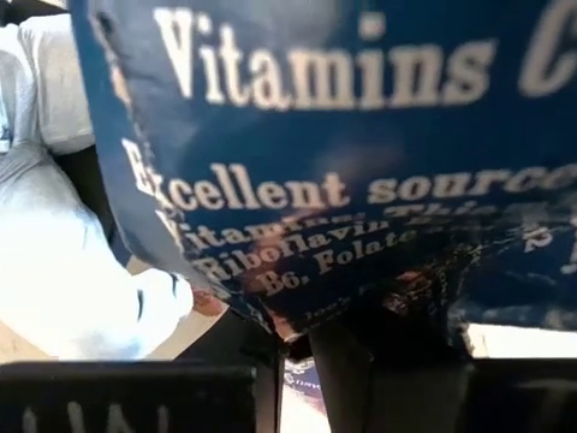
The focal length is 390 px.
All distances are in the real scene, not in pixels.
What's the distance between pixel column 93, row 386 and pixel column 364, row 351?
Answer: 1.6 inches
distance camera pixel column 91, row 374
Answer: 1.3 inches
How far from the camera would you say pixel column 364, row 351 is?
Answer: 2.4 inches
Need depth of pixel column 399, row 413 from the camera.
Answer: 2.0 inches
